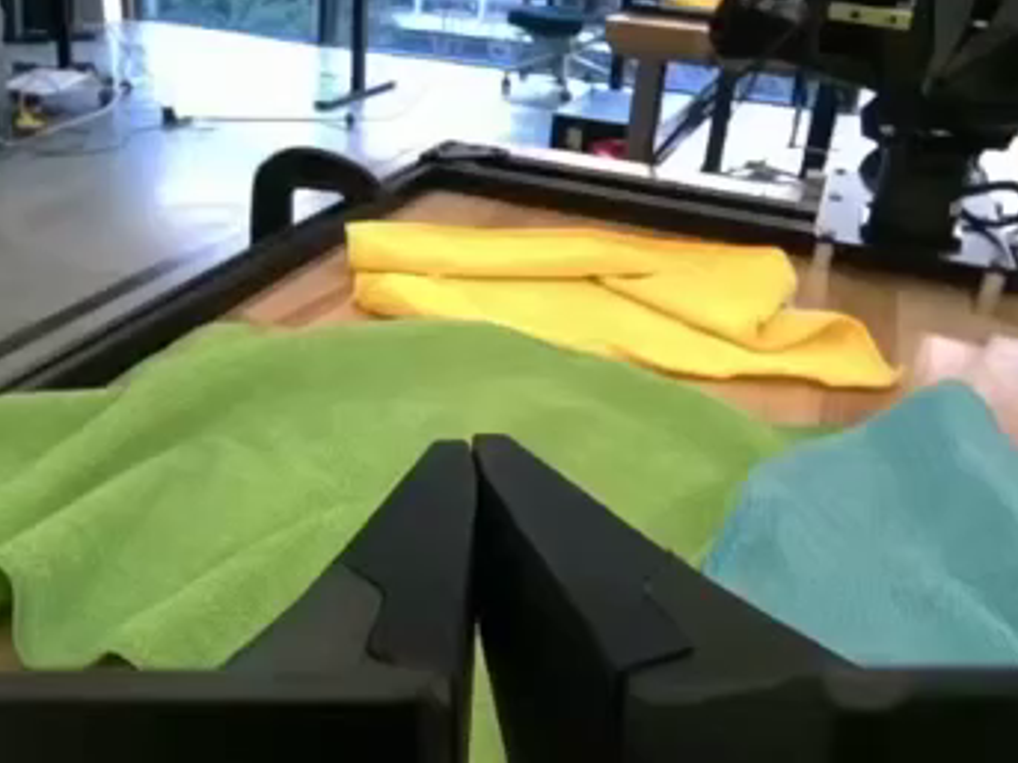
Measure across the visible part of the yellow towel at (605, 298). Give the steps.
True span ≈ 29.8 cm
Endpoints: (353, 272), (860, 326)
Span in the image = √((860 - 353)² + (326 - 272)²) = 510 px
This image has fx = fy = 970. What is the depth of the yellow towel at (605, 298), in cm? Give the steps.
Depth = focal length · true span / span in the image = 970 · 29.8 / 510 = 56.7 cm
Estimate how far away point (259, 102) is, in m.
4.244
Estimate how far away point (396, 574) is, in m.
0.071
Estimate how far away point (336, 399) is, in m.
0.456
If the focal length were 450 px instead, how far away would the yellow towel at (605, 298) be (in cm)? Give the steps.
Depth = focal length · true span / span in the image = 450 · 29.8 / 510 = 26.3 cm
